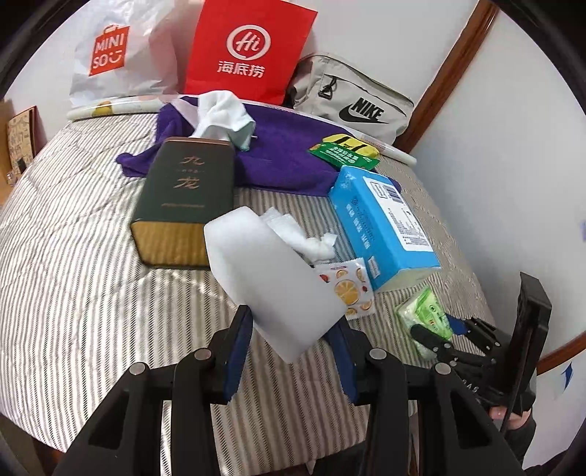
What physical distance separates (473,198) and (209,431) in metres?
0.745

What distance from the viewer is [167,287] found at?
0.169 meters

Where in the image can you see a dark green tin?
(187, 198)

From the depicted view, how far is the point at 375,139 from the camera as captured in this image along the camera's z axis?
0.487m

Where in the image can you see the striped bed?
(73, 275)

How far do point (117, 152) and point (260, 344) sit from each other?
12.76 inches

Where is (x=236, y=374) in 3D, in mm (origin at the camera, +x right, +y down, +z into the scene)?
(-20, 45, 75)

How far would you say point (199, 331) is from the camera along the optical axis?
160 mm

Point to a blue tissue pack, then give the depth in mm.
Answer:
(381,227), 218 mm

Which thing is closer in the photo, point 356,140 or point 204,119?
point 204,119

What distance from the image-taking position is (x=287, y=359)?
0.113 m

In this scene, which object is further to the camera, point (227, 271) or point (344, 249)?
point (344, 249)

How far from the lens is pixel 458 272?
35.1cm

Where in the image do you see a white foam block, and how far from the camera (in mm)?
(271, 278), 104 mm

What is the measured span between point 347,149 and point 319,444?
396mm

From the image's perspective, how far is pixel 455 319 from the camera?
0.704 feet

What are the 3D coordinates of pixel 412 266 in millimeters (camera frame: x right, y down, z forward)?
(122, 12, 200)

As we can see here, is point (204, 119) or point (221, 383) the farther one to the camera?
point (204, 119)

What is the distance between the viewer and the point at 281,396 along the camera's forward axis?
0.152 m

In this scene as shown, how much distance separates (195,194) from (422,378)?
17.2cm

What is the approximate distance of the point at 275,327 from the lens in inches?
4.10
